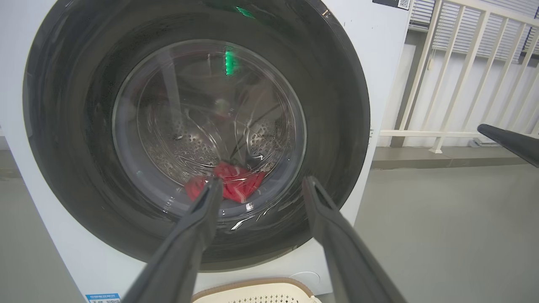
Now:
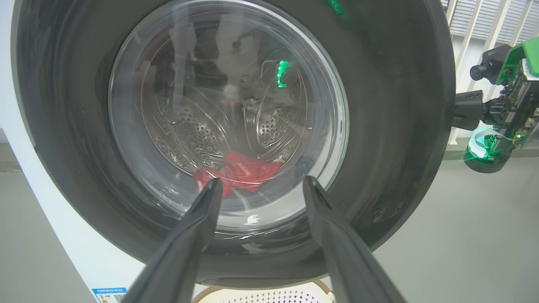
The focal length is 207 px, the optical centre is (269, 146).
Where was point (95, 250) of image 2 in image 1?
[91, 256]
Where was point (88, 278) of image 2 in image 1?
[82, 284]
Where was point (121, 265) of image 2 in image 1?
[115, 270]
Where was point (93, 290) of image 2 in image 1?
[87, 296]
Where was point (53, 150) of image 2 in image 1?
[57, 164]
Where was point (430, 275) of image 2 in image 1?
[411, 280]
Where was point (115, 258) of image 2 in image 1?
[109, 264]
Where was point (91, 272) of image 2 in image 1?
[85, 277]
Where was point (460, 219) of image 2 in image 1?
[442, 226]
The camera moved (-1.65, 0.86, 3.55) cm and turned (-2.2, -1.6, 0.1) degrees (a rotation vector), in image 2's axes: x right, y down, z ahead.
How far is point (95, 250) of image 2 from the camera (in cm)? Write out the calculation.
Match in image 1: (91, 256)
Lens distortion: too large to triangulate
Estimated depth ≈ 34.2 cm
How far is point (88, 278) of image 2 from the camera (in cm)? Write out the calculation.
Match in image 1: (82, 284)
Lens distortion: too large to triangulate
Estimated depth ≈ 36.6 cm
